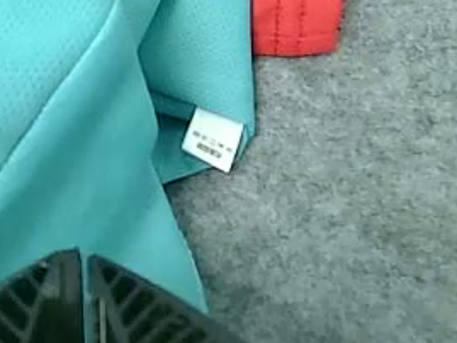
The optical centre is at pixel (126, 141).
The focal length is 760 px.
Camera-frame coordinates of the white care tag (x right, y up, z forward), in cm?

[2.2, 0.1, 19.3]

